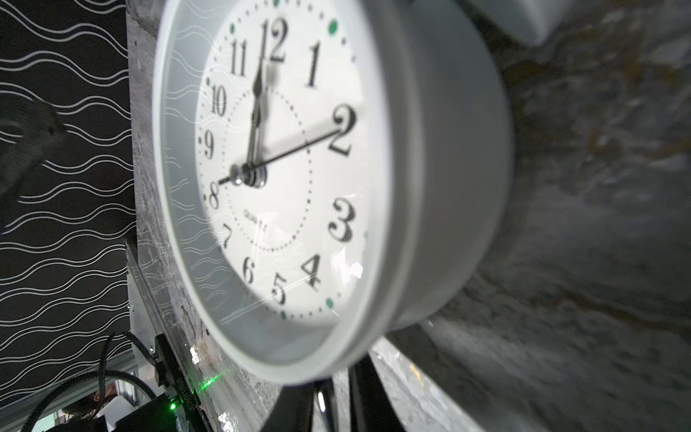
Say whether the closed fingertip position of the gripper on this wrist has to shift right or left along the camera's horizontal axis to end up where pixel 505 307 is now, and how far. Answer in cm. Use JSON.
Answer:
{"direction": "right", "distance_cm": 4.9}

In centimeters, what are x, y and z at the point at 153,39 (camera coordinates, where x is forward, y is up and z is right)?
(22.1, 14.7, -16.6)

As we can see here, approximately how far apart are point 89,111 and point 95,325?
15.55 inches

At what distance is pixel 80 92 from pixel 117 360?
0.50m

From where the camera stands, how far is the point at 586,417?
62mm

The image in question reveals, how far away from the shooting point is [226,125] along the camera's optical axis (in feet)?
0.31

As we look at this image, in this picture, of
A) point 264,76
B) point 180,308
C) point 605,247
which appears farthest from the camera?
point 180,308

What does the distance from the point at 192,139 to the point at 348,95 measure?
8.6 centimetres

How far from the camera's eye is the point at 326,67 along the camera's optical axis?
0.06 m

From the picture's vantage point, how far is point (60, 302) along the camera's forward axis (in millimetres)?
422

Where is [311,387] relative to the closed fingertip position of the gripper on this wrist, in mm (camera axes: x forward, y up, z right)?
(-26, 4, -7)

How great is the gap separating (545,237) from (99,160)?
52.2 cm

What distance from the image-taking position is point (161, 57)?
0.312 feet

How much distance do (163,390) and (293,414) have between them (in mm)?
375

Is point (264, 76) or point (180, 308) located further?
point (180, 308)

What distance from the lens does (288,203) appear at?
7.8 cm

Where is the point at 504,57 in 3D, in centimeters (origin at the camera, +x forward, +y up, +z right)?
(6.2, 3.7, 4.4)

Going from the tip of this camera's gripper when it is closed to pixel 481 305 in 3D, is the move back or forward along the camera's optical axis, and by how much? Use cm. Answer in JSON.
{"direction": "back", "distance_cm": 2.1}

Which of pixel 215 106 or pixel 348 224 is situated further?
pixel 215 106

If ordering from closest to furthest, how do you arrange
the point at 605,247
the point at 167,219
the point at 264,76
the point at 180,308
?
the point at 605,247
the point at 264,76
the point at 167,219
the point at 180,308

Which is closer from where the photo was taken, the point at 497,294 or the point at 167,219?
the point at 497,294

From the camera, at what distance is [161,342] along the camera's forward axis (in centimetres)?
33.4

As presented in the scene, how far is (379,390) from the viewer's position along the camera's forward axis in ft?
0.22

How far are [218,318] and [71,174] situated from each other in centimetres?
43.9

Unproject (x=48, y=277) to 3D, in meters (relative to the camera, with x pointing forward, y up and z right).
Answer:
(0.394, -0.102, -0.469)

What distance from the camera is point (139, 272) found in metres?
0.39

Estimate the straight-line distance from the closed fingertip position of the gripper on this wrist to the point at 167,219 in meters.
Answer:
0.09
